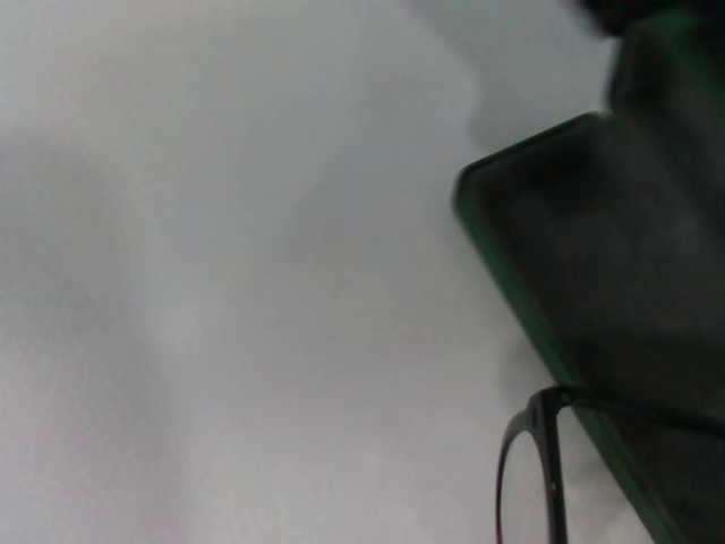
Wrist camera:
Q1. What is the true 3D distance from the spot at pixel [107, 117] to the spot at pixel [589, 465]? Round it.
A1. I'd say 22 cm.

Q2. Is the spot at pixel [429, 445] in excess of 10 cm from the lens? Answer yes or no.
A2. Yes

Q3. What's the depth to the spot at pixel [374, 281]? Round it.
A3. Around 25 cm.

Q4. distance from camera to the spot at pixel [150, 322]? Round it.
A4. 25 cm or so.

